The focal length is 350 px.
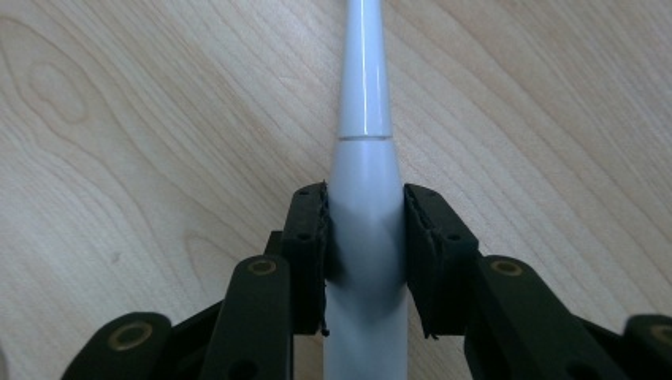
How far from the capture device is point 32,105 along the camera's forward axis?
11.9 centimetres

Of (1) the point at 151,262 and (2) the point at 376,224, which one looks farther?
(1) the point at 151,262

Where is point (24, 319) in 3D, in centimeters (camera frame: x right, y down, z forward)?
(-11.0, 4.5, 12.1)

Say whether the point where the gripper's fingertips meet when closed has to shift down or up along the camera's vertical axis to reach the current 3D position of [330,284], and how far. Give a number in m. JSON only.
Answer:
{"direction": "down", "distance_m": 0.017}

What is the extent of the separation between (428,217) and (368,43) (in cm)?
4.7

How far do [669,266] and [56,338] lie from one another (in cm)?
21.7

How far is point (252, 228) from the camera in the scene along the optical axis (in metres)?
0.120

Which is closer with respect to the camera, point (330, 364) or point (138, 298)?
point (330, 364)

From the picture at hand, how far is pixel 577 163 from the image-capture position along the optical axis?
0.385 feet

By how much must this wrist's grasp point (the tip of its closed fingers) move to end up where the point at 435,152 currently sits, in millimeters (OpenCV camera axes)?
(25, -21, 5)

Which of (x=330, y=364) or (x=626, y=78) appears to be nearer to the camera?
(x=330, y=364)

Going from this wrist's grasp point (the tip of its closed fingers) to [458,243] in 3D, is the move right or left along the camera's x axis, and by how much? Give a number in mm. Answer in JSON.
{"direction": "right", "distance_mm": 17}

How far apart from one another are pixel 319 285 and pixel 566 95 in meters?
0.106

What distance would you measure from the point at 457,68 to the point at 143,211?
4.68 inches

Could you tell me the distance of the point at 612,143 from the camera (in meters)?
0.117

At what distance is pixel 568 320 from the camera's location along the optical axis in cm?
5.6

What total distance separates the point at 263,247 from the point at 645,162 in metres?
0.135

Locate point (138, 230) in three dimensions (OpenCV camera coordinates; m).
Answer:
(-0.069, 0.014, 0.120)

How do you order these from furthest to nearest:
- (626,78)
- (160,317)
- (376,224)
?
1. (626,78)
2. (376,224)
3. (160,317)

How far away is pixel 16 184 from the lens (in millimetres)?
120

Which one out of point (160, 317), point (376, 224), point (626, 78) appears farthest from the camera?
point (626, 78)

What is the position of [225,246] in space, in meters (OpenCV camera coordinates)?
(-0.038, 0.019, 0.120)

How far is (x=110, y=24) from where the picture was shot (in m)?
0.117

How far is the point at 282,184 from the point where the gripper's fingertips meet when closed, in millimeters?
30

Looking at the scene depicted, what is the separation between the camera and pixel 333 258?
0.093 m

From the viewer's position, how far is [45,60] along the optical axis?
0.387 feet

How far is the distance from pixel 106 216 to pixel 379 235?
0.097 meters
